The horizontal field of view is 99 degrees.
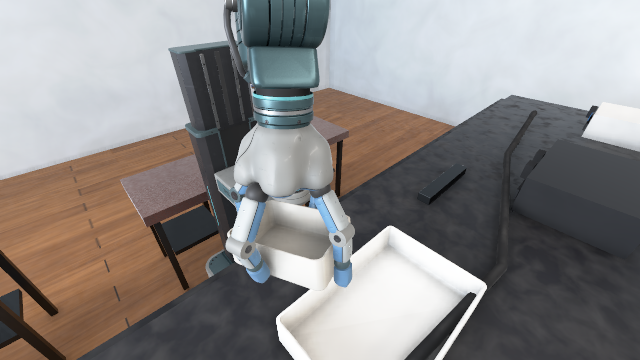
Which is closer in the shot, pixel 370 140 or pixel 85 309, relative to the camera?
pixel 85 309

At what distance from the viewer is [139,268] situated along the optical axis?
1.58 m

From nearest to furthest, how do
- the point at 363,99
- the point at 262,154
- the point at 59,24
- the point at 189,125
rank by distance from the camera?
the point at 262,154 → the point at 189,125 → the point at 59,24 → the point at 363,99

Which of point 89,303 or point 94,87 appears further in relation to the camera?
point 94,87

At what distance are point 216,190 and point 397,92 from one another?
314.3cm

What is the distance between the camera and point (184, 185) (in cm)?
131.2

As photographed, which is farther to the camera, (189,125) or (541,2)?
(541,2)

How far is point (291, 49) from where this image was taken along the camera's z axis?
243 millimetres

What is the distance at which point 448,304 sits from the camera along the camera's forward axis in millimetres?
491

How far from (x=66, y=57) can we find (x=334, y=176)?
2.42 m

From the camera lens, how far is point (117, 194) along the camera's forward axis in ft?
7.05

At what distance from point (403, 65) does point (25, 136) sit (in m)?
3.80

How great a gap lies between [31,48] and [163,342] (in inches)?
113.47

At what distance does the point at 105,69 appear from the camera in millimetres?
2474

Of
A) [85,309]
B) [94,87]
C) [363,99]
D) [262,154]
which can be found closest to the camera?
[262,154]

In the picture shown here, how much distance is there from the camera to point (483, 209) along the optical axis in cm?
71.4

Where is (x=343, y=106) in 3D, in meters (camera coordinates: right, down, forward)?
(0.320, -1.001, 3.758)

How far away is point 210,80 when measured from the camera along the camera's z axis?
859mm

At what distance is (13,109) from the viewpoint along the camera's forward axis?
2.19 m

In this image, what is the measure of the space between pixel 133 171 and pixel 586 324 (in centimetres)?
287.6

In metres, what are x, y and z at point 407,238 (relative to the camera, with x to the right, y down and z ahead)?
(0.176, 0.118, 0.556)

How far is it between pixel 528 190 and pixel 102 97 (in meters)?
3.23

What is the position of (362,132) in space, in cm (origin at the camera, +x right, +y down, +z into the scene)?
(47.4, -53.0, 308.0)
